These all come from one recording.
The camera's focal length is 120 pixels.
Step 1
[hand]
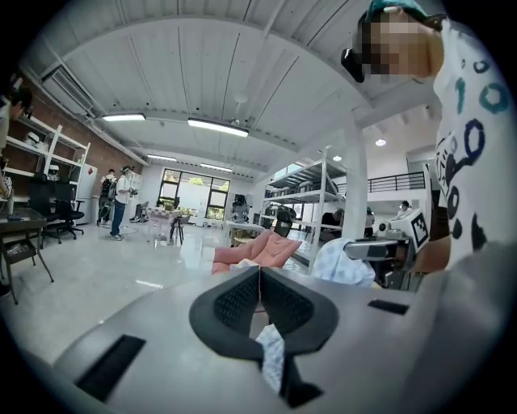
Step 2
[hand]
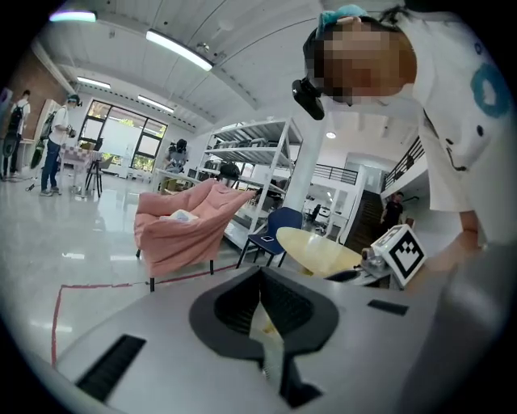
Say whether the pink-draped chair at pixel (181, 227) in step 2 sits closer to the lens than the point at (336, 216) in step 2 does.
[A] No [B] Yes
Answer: B
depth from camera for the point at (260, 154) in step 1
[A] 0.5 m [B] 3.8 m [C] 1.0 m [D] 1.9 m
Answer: B
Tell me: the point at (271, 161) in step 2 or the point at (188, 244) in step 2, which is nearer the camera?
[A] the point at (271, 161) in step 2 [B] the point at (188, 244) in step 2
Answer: B
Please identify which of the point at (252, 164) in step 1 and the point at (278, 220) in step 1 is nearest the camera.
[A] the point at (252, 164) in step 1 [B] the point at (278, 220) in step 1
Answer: B
